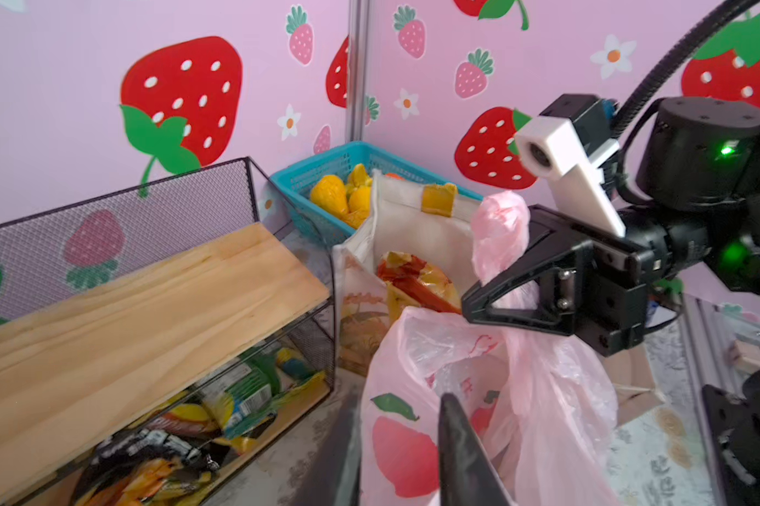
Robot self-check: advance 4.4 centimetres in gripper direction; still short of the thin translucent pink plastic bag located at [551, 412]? Yes
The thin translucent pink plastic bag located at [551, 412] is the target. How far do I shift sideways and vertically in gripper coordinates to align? 0.10 metres right; 0.14 metres down
